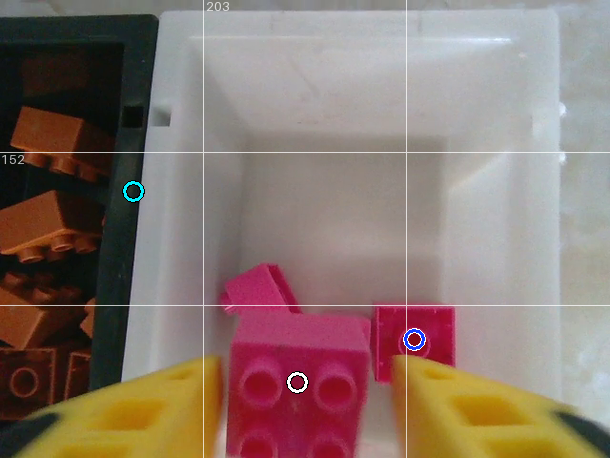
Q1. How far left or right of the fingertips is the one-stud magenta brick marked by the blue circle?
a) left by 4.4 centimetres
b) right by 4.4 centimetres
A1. b) right by 4.4 centimetres

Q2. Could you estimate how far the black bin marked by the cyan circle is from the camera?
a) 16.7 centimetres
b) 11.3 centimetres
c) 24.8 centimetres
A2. b) 11.3 centimetres

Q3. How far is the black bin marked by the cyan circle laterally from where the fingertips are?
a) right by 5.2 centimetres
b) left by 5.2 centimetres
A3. b) left by 5.2 centimetres

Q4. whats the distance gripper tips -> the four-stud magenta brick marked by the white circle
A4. 1.5 centimetres

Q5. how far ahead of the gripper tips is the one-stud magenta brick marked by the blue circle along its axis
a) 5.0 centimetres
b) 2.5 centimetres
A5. a) 5.0 centimetres

